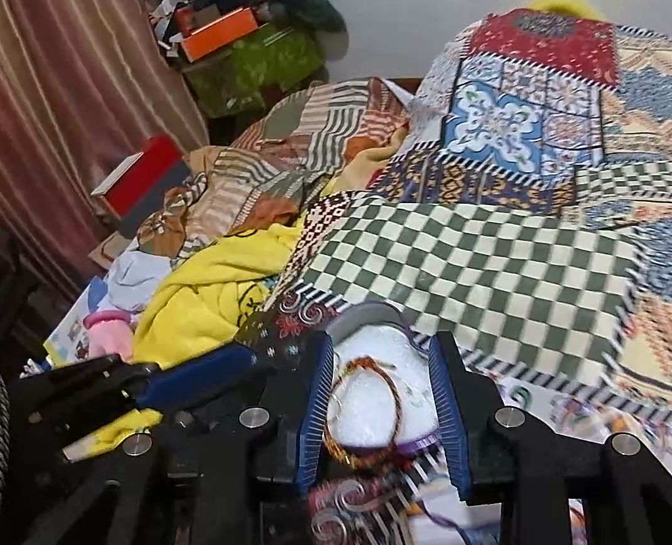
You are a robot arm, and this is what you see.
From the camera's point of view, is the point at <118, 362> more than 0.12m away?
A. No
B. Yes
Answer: B
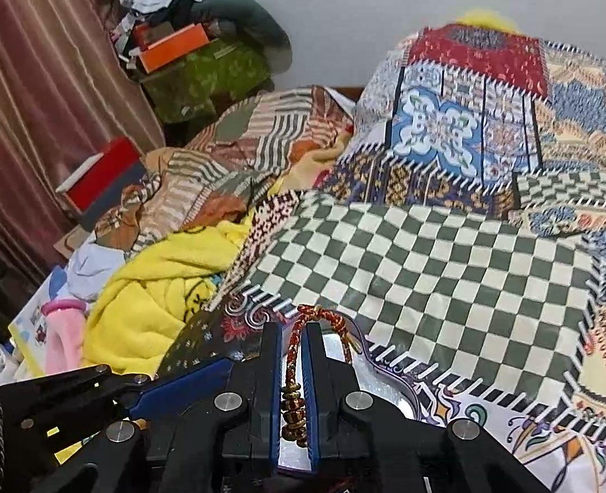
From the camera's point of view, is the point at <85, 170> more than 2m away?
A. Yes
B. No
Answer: B
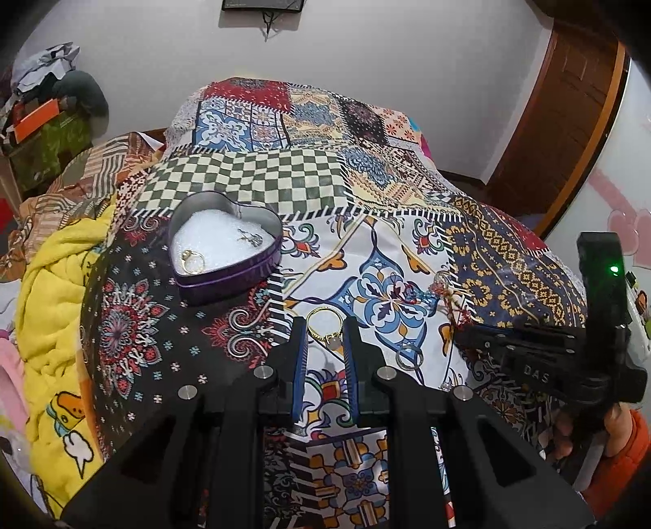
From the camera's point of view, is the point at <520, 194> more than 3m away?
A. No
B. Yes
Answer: A
